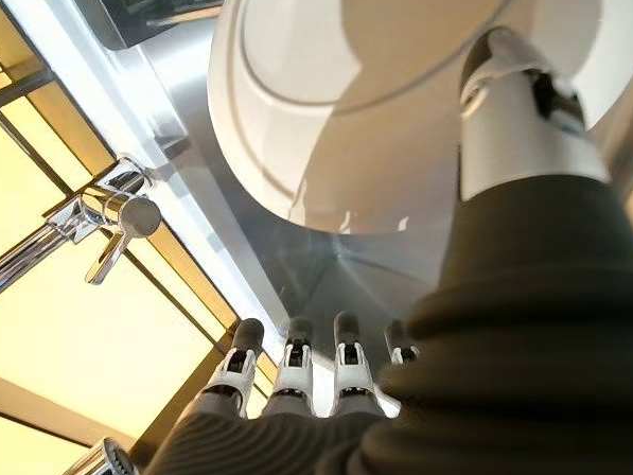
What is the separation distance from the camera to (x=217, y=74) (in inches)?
6.30

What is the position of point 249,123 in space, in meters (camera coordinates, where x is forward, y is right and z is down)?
(0.156, -0.032, -0.054)

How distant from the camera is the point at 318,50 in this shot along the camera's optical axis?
13.7cm

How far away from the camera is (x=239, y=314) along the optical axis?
617 mm

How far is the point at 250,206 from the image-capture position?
0.456 m

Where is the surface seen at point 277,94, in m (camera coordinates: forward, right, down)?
(0.147, -0.018, -0.064)

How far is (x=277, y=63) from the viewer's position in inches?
5.66

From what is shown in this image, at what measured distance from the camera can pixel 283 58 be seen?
5.60 inches

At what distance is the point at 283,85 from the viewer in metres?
0.145

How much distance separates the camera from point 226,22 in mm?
153

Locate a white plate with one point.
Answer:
[336,103]
